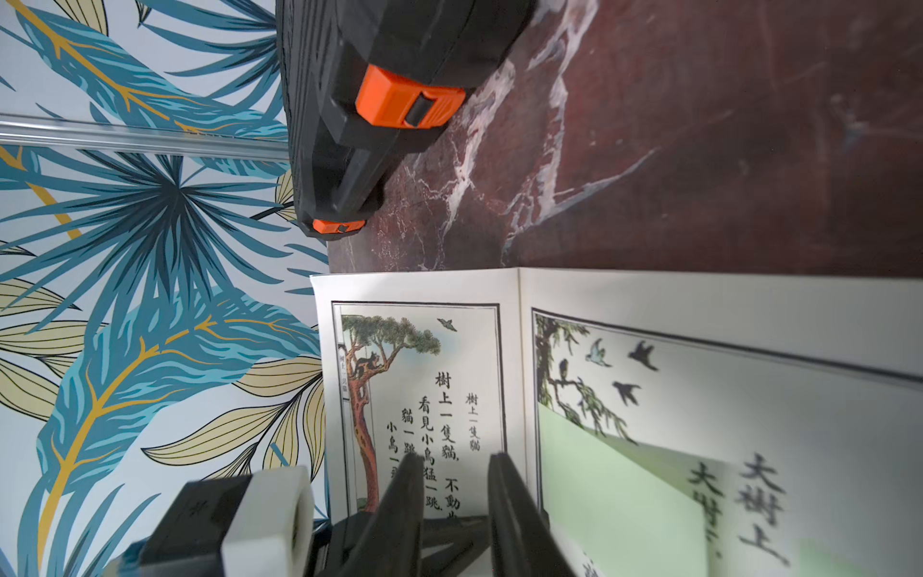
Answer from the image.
Camera frame vertical offset sign from the tool axis for the pale green sticky note @ (632, 521) ... down
Wrist camera up/down from the tool axis toward the book ... up
lateral correction for the page @ (421, 353) ... 2.0 centimeters left
L/R of the pale green sticky note @ (632, 521) w.r.t. gripper ... right
gripper lateral delta to the book ... 7.4 centimeters right
